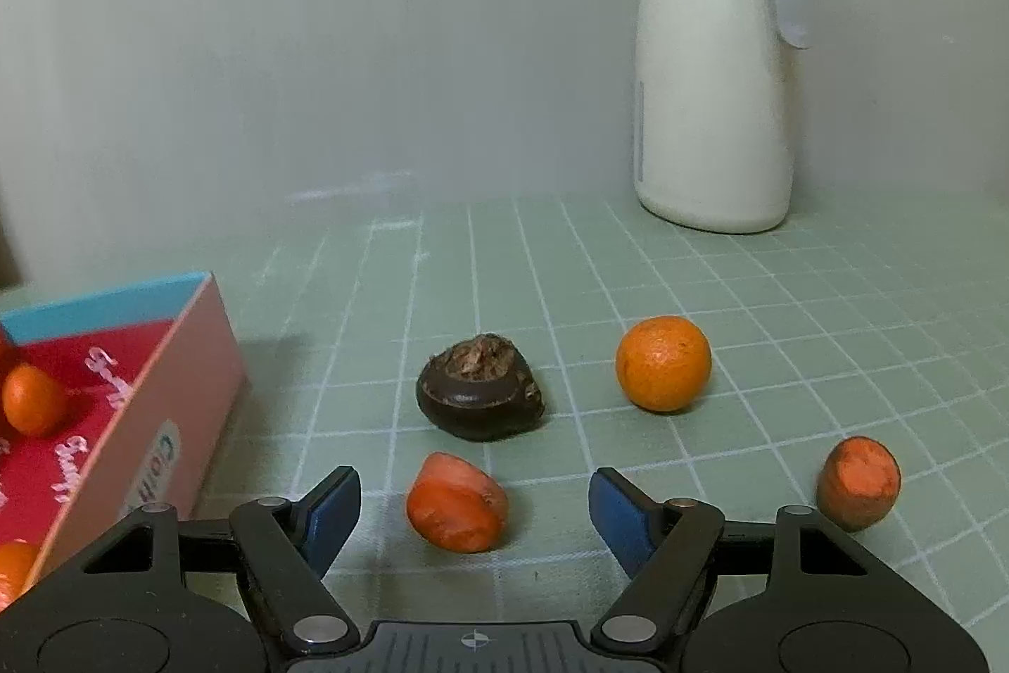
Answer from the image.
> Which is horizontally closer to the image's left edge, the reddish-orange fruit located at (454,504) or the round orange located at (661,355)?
the reddish-orange fruit
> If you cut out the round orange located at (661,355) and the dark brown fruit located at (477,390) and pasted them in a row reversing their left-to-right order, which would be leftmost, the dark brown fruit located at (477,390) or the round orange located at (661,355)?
the round orange
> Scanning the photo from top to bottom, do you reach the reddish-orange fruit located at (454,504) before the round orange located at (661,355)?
no
